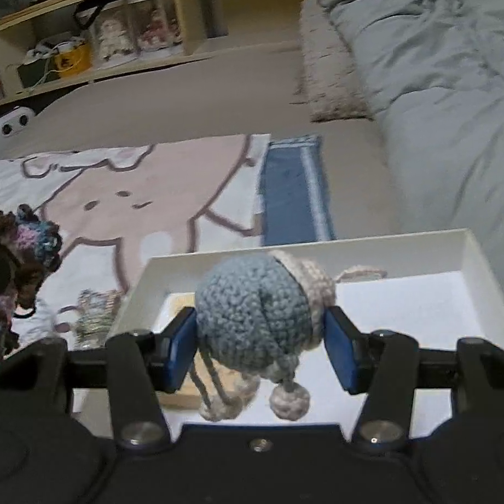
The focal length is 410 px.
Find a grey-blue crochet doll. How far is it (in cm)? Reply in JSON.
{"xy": [260, 305], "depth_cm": 12.8}
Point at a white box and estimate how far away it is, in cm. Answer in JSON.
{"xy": [440, 293], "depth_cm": 35.2}
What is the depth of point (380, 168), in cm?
59.8
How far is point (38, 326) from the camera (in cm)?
36.4
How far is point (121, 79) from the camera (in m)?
1.114
